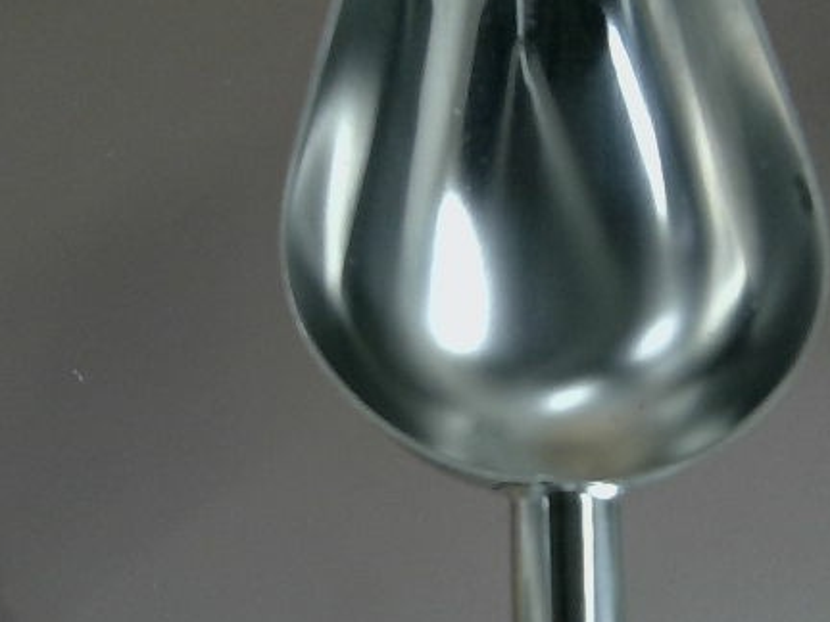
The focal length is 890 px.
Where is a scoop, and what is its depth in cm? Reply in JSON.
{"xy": [554, 233], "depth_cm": 12.5}
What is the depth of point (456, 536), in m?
0.396
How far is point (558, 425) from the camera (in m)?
0.124
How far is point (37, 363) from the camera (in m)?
0.382
